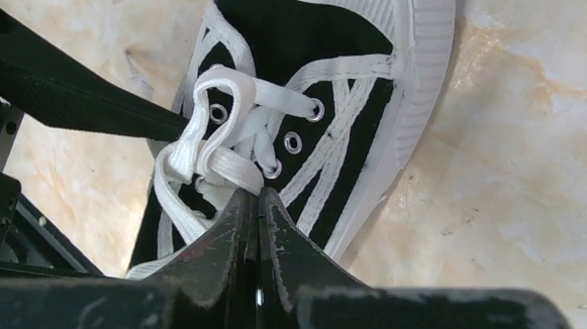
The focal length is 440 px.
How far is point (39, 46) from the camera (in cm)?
14.4
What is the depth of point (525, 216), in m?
0.163
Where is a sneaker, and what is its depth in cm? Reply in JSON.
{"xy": [311, 86], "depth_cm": 15.3}
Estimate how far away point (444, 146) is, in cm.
17.5
